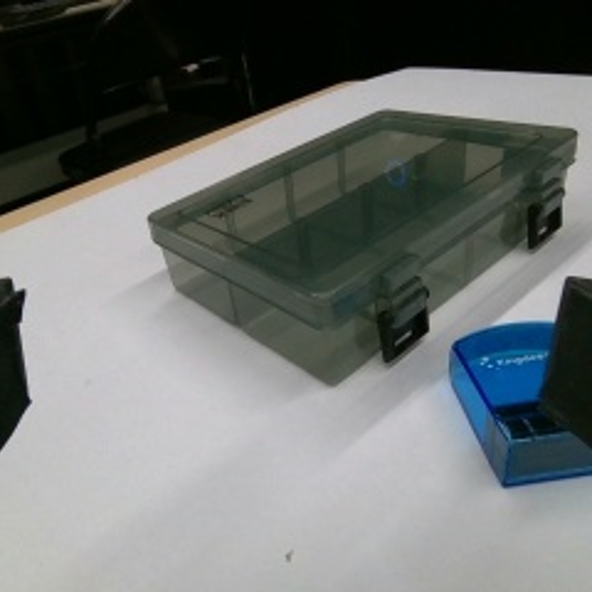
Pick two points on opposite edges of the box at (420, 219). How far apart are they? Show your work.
True span ≈ 21.1 cm
Endpoints: (212, 310), (576, 151)
Span in pixels = √((576 - 212)² + (310 - 151)²) = 397 px
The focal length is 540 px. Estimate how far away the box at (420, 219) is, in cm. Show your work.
Depth = focal length × true span / span in pixels = 540 × 21.1 / 397 = 28.7 cm
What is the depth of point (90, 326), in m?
0.291
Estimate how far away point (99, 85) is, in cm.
105.7
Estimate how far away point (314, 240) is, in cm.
27.9
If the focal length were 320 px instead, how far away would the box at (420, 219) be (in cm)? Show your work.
Depth = focal length × true span / span in pixels = 320 × 21.1 / 397 = 17.0 cm
